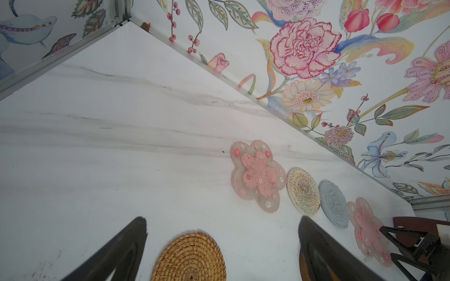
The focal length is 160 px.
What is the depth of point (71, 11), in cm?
31.8
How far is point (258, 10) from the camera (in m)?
0.351
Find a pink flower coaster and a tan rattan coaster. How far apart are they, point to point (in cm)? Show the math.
Pink flower coaster: pixel (258, 179), depth: about 34.5 cm
Tan rattan coaster: pixel (191, 259), depth: about 22.9 cm
Offset across the image: about 14.7 cm
Depth offset = 34.5 - 22.9 = 11.6 cm
Straight-line distance = sqrt(offset across the image^2 + depth offset^2) = sqrt(14.7^2 + 11.6^2) = 18.7 cm
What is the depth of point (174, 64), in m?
0.389
